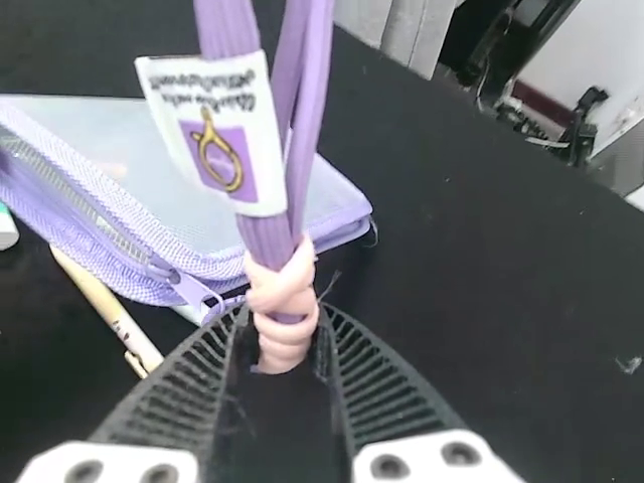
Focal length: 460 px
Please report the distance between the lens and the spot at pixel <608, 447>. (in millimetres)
Its depth is about 302 mm.
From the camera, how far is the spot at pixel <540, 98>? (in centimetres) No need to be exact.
Maybe 175 cm.
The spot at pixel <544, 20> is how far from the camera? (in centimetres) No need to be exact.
Somewhere near 154 cm.
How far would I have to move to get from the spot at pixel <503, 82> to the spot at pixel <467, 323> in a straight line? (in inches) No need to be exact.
Close to 64 in.
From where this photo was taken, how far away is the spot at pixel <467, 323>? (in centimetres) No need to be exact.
I'd estimate 32 cm.
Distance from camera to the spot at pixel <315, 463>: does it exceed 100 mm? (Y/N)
Y
